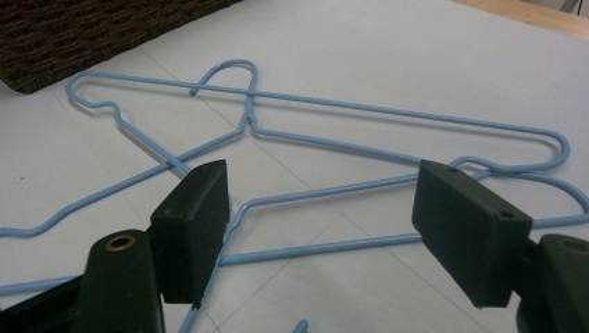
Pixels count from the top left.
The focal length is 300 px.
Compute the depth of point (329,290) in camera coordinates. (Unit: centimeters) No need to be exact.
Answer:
16
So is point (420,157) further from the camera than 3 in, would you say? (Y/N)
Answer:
Y.
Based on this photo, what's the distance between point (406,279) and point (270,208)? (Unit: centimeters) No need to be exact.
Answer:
9
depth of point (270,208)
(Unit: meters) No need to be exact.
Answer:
0.19
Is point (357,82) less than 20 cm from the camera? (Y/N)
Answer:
N.
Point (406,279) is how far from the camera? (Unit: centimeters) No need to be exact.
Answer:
16
